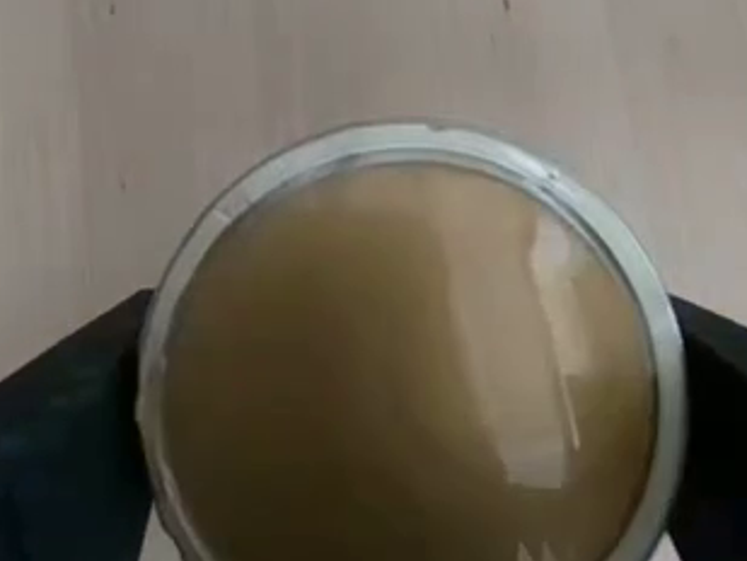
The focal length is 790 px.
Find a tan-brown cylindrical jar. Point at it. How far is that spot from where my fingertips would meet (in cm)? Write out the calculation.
Where the fingertips would meet: pixel (385, 332), depth ≈ 10.9 cm
Tan-brown cylindrical jar: pixel (409, 378), depth ≈ 8.5 cm
Ahead = object depth - fingertip depth = 8.5 - 10.9 = -2.4 cm
Right of the fingertips ≈ 0.0 cm
Down from the fingertips ≈ 0.1 cm
Straight-line distance = sqrt(ahead^2 + right^2 + down^2) = sqrt((-2.4)^2 + 0.0^2 + 0.1^2) = 2.4 cm
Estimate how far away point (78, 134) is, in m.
0.200
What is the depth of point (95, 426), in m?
0.075
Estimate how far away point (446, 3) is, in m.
0.208
